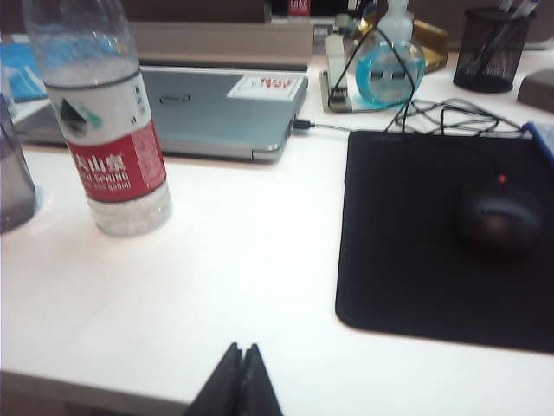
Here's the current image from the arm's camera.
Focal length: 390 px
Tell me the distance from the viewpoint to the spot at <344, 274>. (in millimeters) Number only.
284
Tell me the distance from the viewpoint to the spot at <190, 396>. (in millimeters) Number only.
217
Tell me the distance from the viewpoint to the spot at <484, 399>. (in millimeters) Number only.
211
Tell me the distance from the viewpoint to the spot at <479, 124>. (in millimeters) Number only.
482
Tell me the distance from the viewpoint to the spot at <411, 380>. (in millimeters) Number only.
221
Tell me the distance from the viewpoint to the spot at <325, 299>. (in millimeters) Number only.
269
